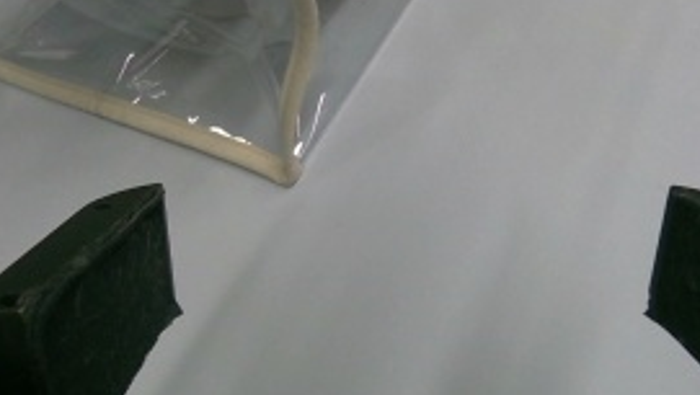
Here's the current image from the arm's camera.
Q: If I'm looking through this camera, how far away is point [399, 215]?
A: about 24cm
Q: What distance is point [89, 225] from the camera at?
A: about 8cm
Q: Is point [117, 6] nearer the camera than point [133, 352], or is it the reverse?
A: point [133, 352]
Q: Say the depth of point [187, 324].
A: about 22cm
